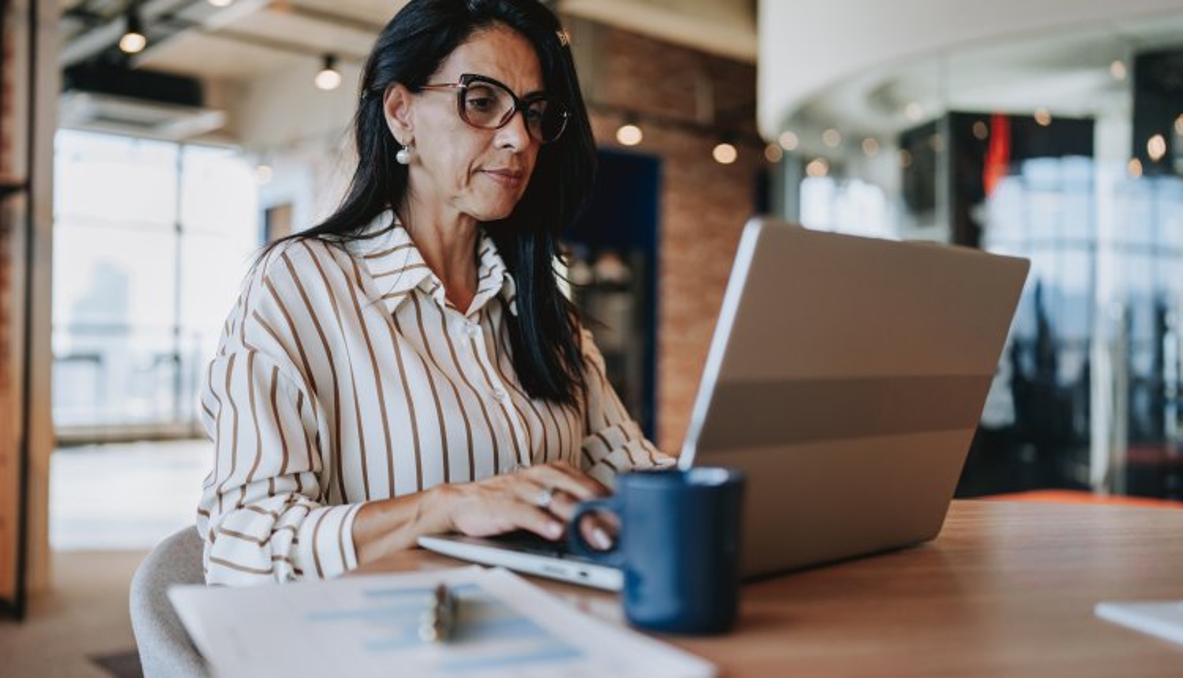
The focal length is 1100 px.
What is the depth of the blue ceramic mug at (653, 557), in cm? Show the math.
Endpoints: (566, 539), (741, 539)
Physical span ≈ 12.1 cm
Apparent span = 741 − 566 = 175 px
Distance = focal length × physical span ÷ apparent span = 1100 × 12.1 ÷ 175 = 76.1 cm
